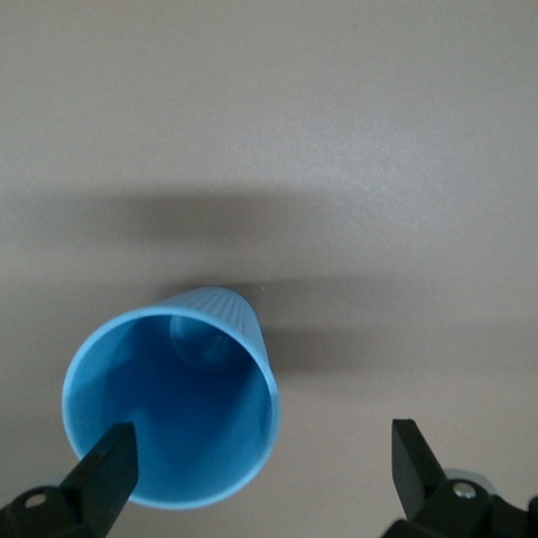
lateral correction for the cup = left
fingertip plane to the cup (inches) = 3.9
